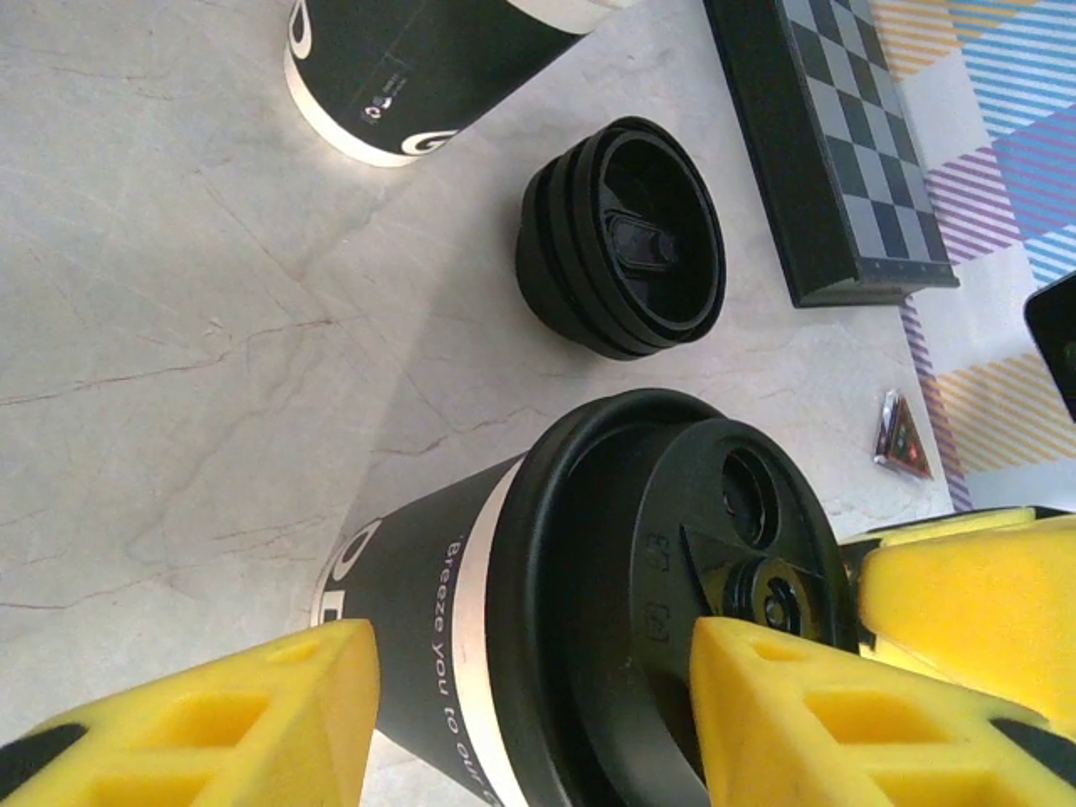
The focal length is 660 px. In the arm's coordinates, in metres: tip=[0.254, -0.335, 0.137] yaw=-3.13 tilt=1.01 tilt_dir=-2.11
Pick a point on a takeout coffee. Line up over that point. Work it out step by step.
Takeout coffee: pixel (572, 572)
Where the gripper would land: (502, 655)
Offset right in the picture ≈ 0.010 m
Offset up in the picture ≈ 0.013 m
Picture right, in the arm's axes = (cos(yaw), sin(yaw)) = (cos(-3.13), sin(-3.13)) = (-1.000, -0.012)
Picture up, in the arm's axes = (-sin(yaw), cos(yaw)) = (0.012, -1.000)
Move = offset right · picture right + offset up · picture up = 0.010 · (-1.000, -0.012) + 0.013 · (0.012, -1.000) = (-0.010, -0.013) m
Goal = tip + move = (0.254, -0.335) + (-0.010, -0.013) = (0.244, -0.348) m
Length of the move = √((-0.010)² + (-0.013)²) = 0.016 m
Lined up already (within 0.02 m)? 0.016 < 0.02, so yes
